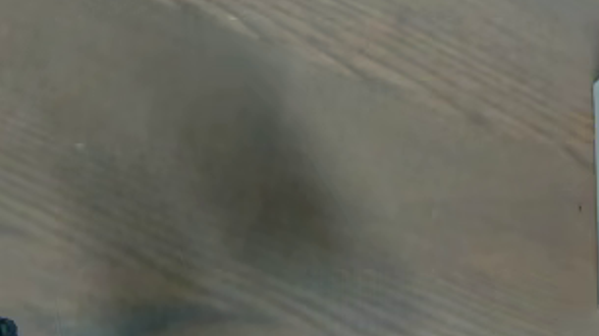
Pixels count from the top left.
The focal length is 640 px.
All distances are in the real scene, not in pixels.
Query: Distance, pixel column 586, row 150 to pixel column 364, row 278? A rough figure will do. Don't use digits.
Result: Twenty-one centimetres
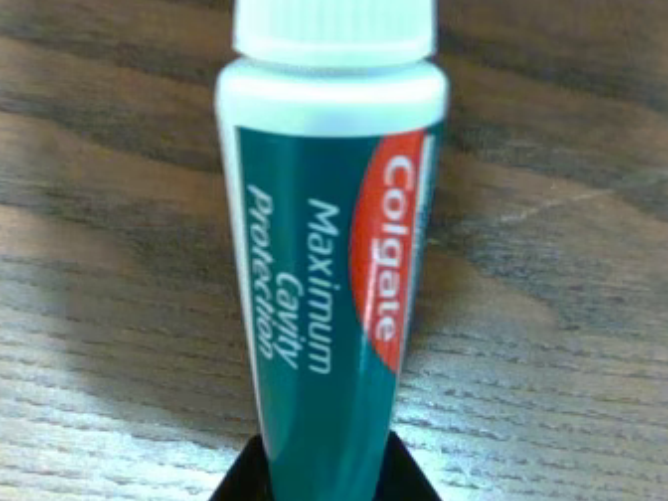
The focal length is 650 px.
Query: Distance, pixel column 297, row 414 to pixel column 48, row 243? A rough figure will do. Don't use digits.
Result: Four centimetres
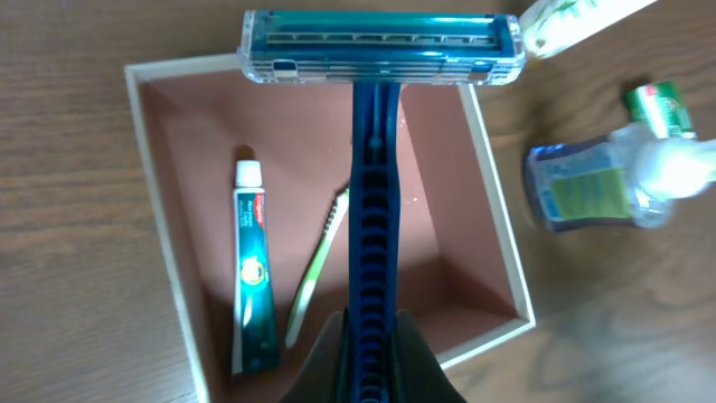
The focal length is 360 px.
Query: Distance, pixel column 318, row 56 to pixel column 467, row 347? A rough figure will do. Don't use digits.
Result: Twenty centimetres
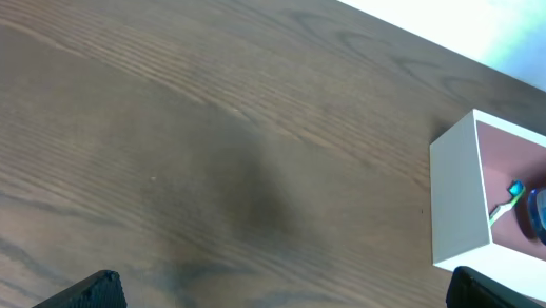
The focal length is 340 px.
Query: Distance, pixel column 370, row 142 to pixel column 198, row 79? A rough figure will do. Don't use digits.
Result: Twenty-five centimetres
